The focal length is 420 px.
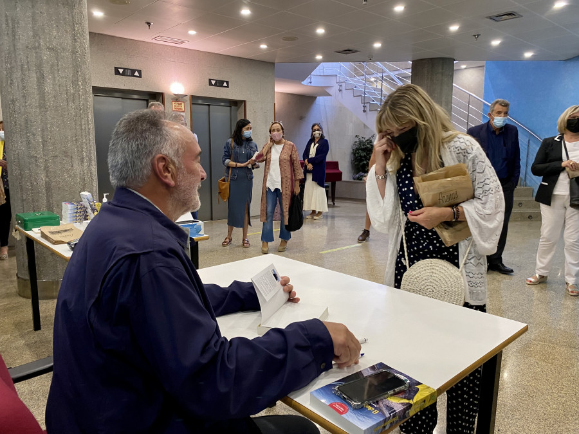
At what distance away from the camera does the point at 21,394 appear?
94.3 inches

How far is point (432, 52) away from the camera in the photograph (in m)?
8.31

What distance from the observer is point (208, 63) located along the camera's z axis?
7914mm

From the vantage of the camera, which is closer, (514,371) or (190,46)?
(514,371)

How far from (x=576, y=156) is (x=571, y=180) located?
9.6 inches

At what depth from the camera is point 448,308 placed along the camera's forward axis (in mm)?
1548

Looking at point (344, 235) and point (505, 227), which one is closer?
point (505, 227)

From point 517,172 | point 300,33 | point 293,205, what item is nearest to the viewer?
point 517,172

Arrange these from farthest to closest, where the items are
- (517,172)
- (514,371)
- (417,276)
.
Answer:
(517,172) → (514,371) → (417,276)

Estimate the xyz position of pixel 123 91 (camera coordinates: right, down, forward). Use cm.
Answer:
(-285, -216, 719)

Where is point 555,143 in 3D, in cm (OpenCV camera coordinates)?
(255, -71, 402)

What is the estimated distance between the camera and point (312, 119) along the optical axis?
44.2 feet

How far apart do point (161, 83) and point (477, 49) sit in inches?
237

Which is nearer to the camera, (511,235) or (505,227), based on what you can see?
(505,227)

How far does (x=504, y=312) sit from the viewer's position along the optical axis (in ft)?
11.5

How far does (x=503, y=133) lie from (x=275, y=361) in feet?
14.4

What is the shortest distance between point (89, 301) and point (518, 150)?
483 centimetres

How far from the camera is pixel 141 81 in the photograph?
7164mm

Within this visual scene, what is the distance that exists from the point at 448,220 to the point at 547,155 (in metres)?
3.02

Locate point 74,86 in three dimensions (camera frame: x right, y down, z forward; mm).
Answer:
(-1951, -1184, 3795)

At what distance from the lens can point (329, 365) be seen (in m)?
1.06

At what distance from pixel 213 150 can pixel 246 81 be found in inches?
61.5

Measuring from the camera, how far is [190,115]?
7805mm
